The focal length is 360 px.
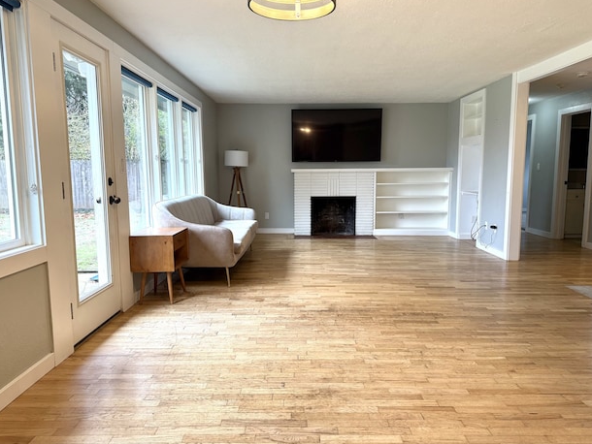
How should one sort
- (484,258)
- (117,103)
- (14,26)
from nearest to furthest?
(14,26)
(117,103)
(484,258)

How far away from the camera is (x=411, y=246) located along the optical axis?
18.6 ft

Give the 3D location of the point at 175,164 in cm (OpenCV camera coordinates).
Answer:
(-156, -75, 464)

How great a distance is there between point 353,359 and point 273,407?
662 millimetres

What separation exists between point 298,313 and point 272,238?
3.43 metres

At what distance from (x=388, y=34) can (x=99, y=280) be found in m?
3.21

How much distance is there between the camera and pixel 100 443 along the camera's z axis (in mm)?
1536

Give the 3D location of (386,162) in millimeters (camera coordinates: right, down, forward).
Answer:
(1739, -1144, 6843)

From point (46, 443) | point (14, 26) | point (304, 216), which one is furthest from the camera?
point (304, 216)

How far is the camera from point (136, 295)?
3270 mm

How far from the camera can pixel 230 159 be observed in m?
6.28

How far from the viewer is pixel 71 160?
2455mm

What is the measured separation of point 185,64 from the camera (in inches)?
163

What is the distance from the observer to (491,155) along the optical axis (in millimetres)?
5133

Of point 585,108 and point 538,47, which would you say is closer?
point 538,47

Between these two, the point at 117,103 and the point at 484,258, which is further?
the point at 484,258

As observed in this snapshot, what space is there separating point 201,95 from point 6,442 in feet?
16.4

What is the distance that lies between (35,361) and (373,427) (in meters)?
1.84

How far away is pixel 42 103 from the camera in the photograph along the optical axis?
2059mm

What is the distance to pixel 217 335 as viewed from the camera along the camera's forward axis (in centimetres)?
256

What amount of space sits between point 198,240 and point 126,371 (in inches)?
65.8

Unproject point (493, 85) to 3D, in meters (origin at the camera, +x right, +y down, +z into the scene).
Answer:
(2.81, -1.94, 5.06)

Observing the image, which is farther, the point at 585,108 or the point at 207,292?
the point at 585,108
